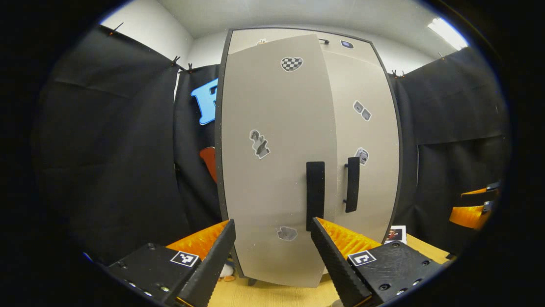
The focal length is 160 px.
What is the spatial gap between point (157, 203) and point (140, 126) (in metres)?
0.487

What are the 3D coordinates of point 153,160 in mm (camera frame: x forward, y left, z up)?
(694, 665, -50)

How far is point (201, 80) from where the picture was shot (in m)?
0.952

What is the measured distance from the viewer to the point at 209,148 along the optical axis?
0.952m

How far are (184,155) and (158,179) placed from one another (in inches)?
10.76

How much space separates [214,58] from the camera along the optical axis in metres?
1.345

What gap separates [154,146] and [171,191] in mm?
331

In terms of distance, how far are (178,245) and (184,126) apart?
104.1cm

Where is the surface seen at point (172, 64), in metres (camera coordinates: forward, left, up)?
(0.774, 0.716, 0.719)

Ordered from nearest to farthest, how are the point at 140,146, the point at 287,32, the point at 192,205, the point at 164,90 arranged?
the point at 287,32 → the point at 140,146 → the point at 164,90 → the point at 192,205

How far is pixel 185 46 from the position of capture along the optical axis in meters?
1.273

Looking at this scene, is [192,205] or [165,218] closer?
[165,218]

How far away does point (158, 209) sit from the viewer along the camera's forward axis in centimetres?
66.6

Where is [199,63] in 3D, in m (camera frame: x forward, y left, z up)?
(1.354, 0.826, 1.150)

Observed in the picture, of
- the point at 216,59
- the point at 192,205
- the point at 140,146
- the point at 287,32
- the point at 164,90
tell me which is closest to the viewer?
the point at 287,32

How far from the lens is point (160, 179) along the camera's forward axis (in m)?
0.734

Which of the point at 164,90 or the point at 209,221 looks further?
the point at 209,221

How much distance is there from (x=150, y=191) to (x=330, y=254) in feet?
2.978

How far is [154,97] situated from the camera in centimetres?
68.2

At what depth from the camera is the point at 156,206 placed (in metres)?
0.656

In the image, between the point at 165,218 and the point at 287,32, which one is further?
the point at 165,218

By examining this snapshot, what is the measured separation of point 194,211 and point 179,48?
195.2cm

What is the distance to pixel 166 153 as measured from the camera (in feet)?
2.647
